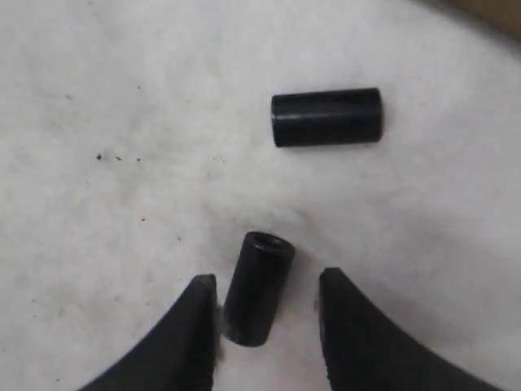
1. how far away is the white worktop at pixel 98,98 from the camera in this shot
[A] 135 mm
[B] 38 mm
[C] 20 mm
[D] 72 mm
[A]
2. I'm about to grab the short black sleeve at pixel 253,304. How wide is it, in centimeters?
1.7 cm
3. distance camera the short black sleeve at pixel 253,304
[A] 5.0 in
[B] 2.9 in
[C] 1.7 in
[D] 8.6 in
[A]
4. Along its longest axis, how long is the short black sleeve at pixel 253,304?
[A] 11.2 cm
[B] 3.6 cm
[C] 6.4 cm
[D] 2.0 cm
[B]
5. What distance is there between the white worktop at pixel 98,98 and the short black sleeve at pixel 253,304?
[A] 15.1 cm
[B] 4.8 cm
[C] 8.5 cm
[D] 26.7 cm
[C]
